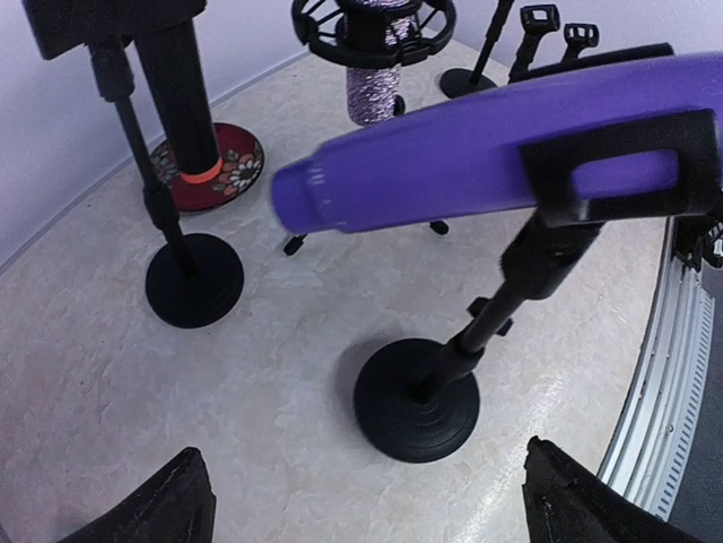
Input: Project the fingertip-to-black stand at (418, 396) vector onto the approach axis: how long is it? Tell me briefly.
Output: Something like 7.6 in.
Input: Side of the black stand at (418, 396) with respect to the end effector: left or right? Tell me briefly.
Output: From what I can see, right.
